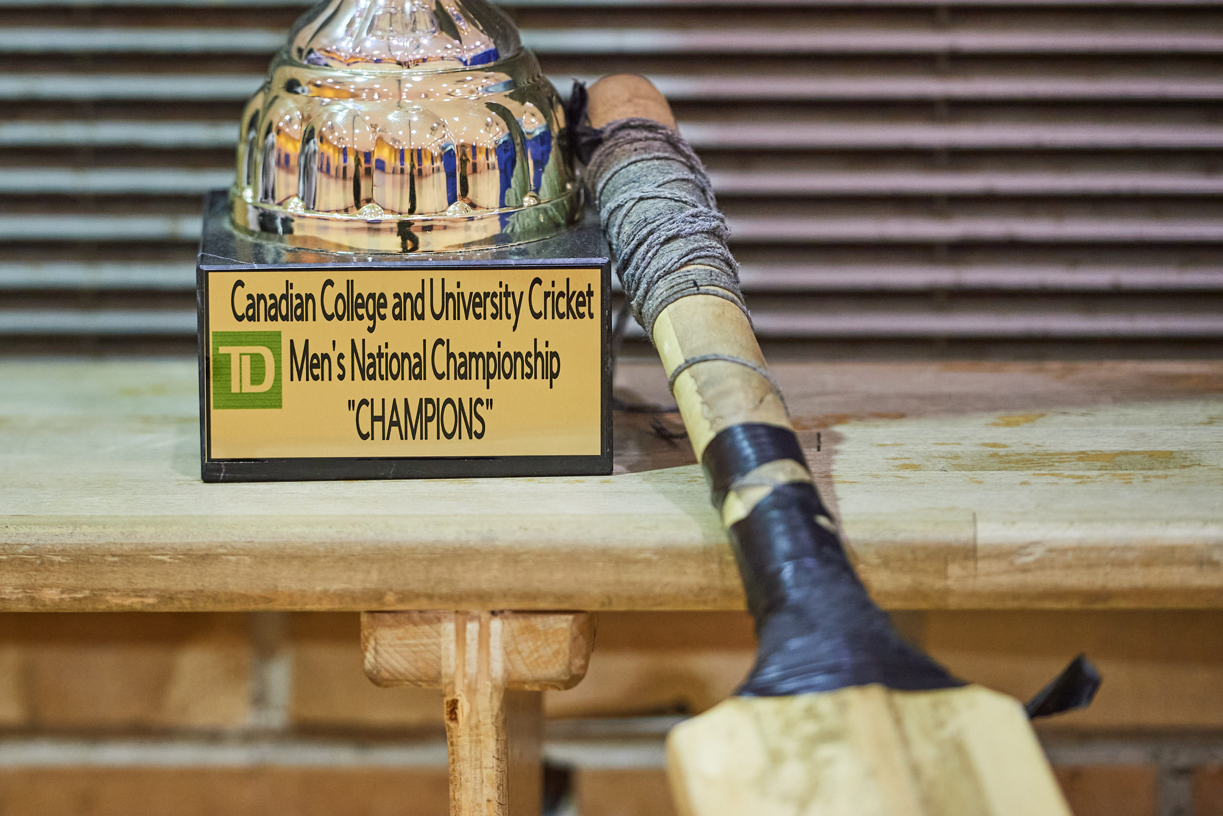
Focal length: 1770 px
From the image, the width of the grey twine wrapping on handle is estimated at 0.04 m.
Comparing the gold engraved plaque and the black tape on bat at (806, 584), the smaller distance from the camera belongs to the black tape on bat.
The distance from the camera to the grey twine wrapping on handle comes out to 0.67 m.
